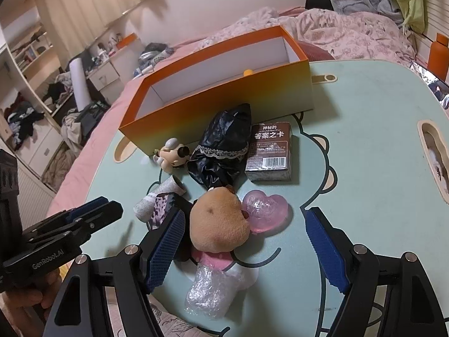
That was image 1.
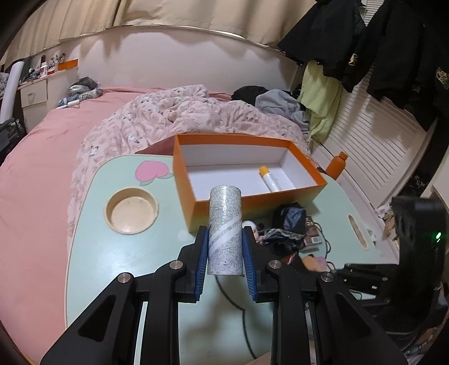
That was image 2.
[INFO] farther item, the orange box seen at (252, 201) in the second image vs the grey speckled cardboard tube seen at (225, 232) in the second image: The orange box
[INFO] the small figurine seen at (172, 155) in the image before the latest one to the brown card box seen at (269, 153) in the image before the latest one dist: 10.7 cm
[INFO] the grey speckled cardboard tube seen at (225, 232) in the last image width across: 2.1 cm
